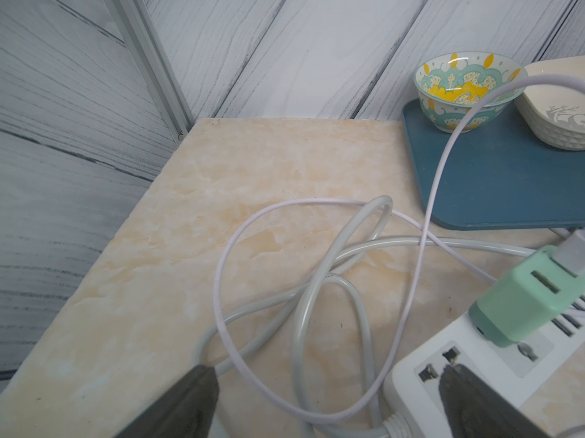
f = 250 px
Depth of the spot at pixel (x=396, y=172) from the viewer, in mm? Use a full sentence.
Looking through the camera, the spot at pixel (x=396, y=172) is about 275 millimeters away.

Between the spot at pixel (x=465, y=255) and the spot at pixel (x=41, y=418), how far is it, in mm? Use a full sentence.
The spot at pixel (x=41, y=418) and the spot at pixel (x=465, y=255) sit about 321 millimeters from each other.

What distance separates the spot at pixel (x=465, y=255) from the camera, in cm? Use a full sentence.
Relative to the camera, the spot at pixel (x=465, y=255) sits at a depth of 19.7 centimeters.

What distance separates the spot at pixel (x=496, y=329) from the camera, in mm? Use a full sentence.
The camera sees the spot at pixel (x=496, y=329) at a depth of 117 millimeters.

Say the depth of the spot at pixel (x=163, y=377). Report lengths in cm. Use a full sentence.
The spot at pixel (x=163, y=377) sits 17.3 centimeters from the camera.

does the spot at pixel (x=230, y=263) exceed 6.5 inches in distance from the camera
Yes.

